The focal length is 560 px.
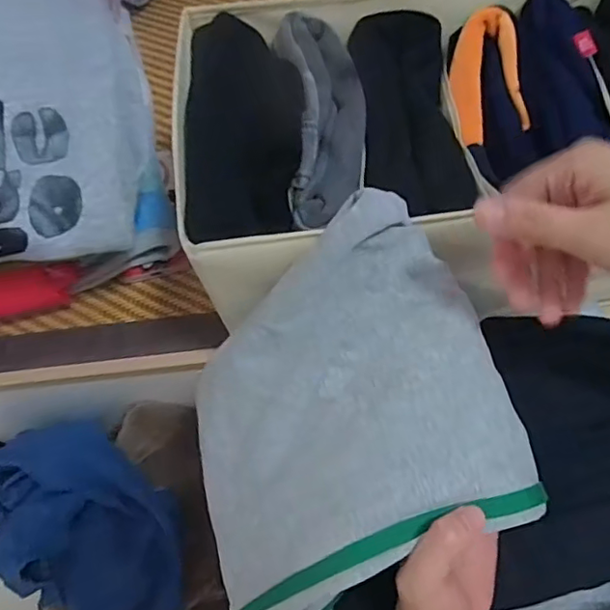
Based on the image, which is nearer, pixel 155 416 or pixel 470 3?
pixel 470 3

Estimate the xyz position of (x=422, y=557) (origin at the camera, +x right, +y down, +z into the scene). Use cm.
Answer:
(5.9, 12.6, 27.4)

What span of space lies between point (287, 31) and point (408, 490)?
385mm

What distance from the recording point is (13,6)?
46.5cm

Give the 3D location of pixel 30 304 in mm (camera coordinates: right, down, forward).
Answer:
(-260, 0, 566)

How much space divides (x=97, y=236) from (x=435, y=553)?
0.365 meters

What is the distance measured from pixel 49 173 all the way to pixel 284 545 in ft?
1.119

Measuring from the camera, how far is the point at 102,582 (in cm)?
56.4

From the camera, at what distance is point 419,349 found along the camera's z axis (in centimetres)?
33.1

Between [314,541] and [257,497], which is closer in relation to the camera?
[314,541]

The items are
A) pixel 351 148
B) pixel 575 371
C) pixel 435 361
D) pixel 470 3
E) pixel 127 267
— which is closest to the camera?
pixel 435 361

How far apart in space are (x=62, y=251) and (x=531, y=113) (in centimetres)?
40.2

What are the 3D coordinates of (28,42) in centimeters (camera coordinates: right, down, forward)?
(-21.4, -20.5, 46.7)

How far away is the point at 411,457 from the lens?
0.302 meters

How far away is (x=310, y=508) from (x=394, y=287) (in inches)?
5.48

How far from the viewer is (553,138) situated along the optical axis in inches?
17.29

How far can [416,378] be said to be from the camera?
12.73 inches

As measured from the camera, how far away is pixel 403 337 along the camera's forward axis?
34.0 centimetres

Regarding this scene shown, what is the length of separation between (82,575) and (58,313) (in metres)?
0.258

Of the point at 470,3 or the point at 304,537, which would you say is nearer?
the point at 304,537

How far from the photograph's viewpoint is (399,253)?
34.8cm

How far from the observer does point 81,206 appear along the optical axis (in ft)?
1.562

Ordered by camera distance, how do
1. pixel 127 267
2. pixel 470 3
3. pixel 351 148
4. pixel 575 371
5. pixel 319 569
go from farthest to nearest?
pixel 127 267
pixel 470 3
pixel 351 148
pixel 575 371
pixel 319 569
